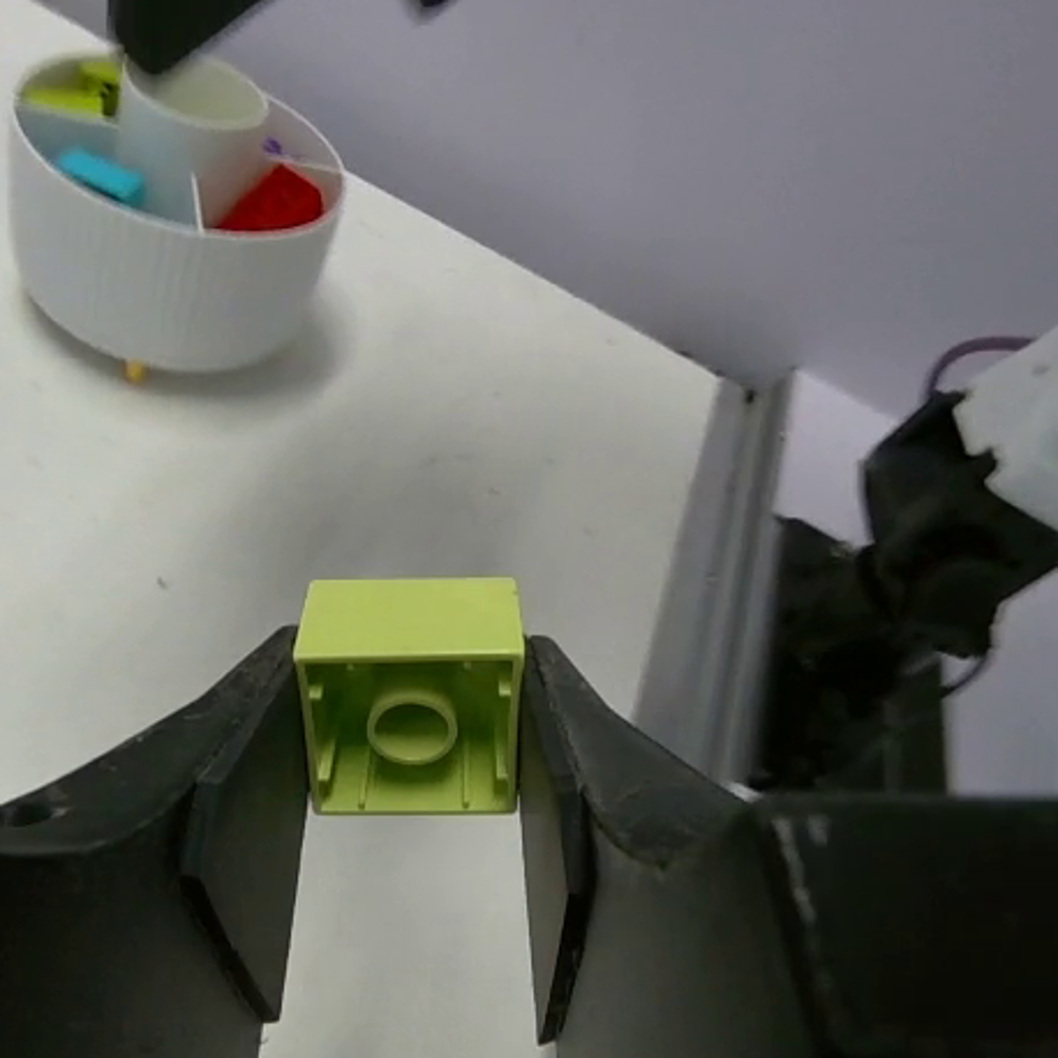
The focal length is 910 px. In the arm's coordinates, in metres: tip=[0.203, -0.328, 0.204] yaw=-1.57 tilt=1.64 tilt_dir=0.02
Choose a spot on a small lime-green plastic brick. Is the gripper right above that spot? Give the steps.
Small lime-green plastic brick: pixel (407, 691)
Where the gripper would land: (416, 653)
Offset right in the picture ≈ -0.005 m
Offset up in the picture ≈ -0.017 m
Picture right, in the arm's axes = (cos(yaw), sin(yaw)) = (cos(-1.57), sin(-1.57)) = (0.001, -1.000)
Picture up, in the arm's axes = (-sin(yaw), cos(yaw)) = (1.000, 0.001)
Move = offset right * picture right + offset up * picture up = -0.005 * (0.001, -1.000) + (-0.017) * (1.000, 0.001) = (-0.017, 0.005) m
Goal = tip + move = (0.203, -0.328) + (-0.017, 0.005) = (0.186, -0.323) m
Length of the move = sqrt((-0.017)^2 + 0.005^2) = 0.018 m
Lined up (within 0.02 m)? 0.018 < 0.02, so yes
